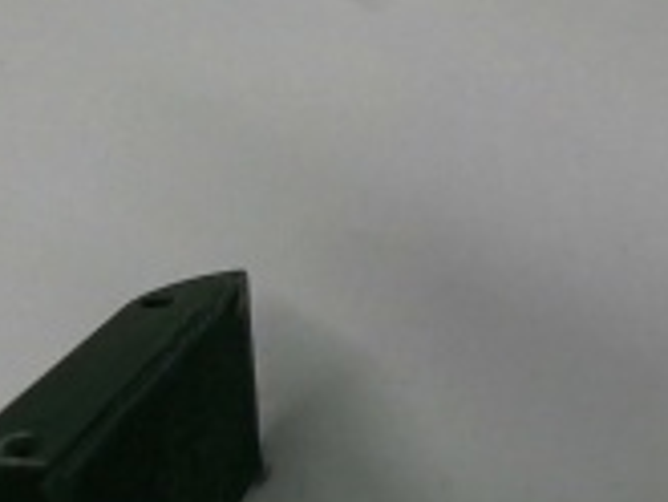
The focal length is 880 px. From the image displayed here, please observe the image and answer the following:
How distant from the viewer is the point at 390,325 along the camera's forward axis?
11.2 cm

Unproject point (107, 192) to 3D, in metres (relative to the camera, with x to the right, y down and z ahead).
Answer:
(-0.030, -0.008, 0.129)

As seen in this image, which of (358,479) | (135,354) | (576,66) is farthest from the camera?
(576,66)

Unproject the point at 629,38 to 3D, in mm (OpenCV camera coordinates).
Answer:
(44, -32, 127)

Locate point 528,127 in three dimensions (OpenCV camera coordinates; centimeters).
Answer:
(2.8, -1.8, 12.3)

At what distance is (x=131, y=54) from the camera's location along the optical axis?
0.14 meters

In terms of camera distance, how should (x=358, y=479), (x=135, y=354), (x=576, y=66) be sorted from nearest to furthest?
(x=135, y=354) → (x=358, y=479) → (x=576, y=66)

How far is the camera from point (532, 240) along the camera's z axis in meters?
0.11

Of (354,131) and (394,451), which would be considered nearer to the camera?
(394,451)

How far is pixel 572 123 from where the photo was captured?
0.399ft

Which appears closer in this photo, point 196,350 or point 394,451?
point 196,350

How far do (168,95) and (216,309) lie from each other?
0.206 feet

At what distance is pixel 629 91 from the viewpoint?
0.402 ft

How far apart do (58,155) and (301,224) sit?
0.04 m

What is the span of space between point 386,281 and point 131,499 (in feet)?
0.18

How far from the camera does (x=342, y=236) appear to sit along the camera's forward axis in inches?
4.70

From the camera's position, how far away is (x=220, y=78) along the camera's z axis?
0.446 ft

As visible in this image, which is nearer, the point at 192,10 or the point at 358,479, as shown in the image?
the point at 358,479

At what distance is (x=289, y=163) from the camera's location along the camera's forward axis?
127 mm

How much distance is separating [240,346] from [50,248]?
0.163 ft

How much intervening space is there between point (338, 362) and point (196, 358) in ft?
0.12

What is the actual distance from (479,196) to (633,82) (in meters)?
0.03

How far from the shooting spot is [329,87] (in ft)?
0.43
